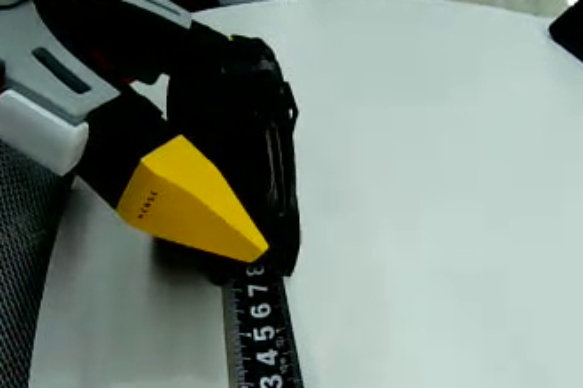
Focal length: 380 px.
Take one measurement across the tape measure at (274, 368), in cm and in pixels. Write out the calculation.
Real size ≈ 2.2 cm
Edge pixels: (233, 375), (299, 364)
Apparent size = √((299 - 233)² + (375 - 364)²) = 67 px
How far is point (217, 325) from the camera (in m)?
0.156
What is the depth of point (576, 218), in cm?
17.4
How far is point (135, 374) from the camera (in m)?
0.143
